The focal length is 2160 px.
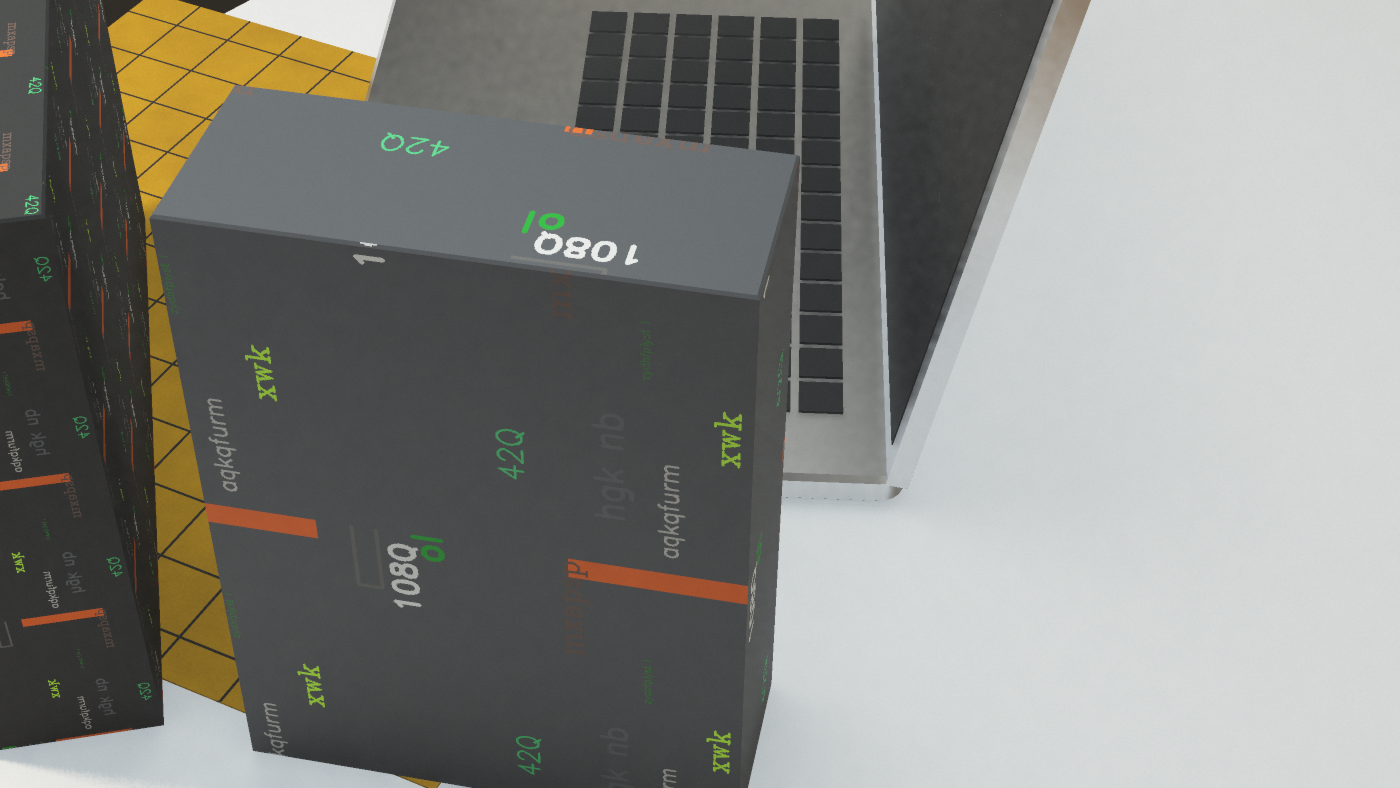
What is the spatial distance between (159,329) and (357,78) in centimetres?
18.2

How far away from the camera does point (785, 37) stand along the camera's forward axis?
95.9cm

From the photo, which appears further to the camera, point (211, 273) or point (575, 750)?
point (575, 750)

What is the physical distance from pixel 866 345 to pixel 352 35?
1.039ft

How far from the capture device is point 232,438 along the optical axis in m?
0.580

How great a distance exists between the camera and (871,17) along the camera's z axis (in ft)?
3.194

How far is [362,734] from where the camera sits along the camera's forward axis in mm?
654

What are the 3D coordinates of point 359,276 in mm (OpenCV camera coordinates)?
(-84, -29, 533)

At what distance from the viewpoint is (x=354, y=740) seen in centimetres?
65.7

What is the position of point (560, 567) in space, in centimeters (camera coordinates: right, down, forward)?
(-3.8, 4.7, 58.8)

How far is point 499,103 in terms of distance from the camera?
0.918 meters

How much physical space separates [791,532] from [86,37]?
0.291 metres

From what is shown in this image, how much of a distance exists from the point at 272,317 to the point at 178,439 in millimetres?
246

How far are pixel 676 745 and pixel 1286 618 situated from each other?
0.735 feet

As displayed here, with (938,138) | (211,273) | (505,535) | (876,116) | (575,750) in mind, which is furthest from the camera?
(876,116)

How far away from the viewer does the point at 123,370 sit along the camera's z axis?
0.698 meters

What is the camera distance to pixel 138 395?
74.0 cm

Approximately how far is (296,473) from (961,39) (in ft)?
0.987

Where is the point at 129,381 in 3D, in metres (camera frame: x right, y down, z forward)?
(-0.189, -0.004, 0.714)

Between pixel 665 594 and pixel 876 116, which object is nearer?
pixel 665 594

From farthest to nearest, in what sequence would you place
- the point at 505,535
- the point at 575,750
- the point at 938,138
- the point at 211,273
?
the point at 938,138 → the point at 575,750 → the point at 505,535 → the point at 211,273

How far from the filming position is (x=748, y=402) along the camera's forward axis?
535 mm
